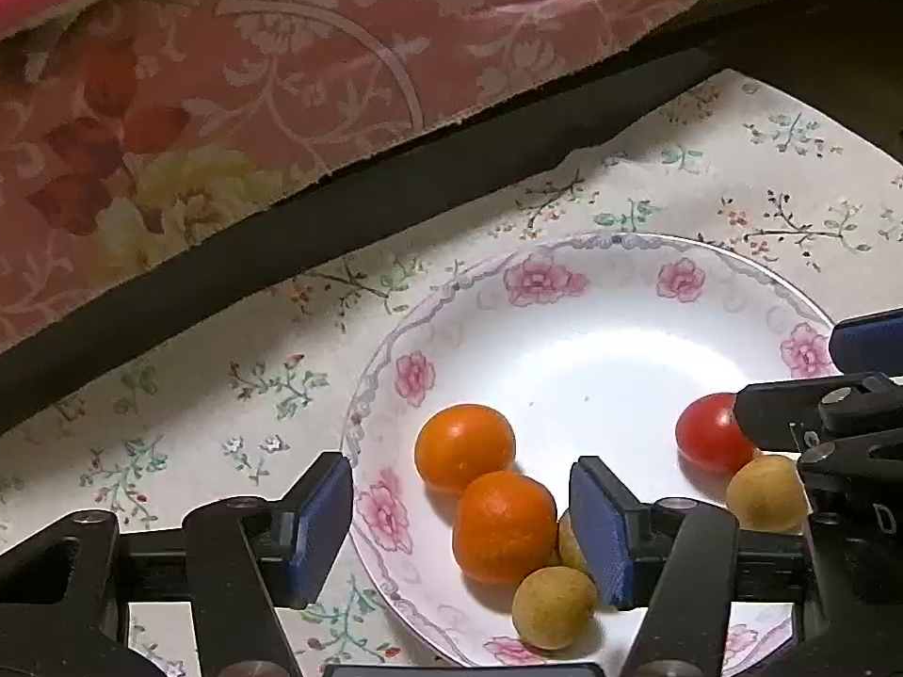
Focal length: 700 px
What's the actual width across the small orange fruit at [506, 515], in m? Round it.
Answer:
about 0.03 metres
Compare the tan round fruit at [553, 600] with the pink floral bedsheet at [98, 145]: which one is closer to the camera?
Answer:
the tan round fruit
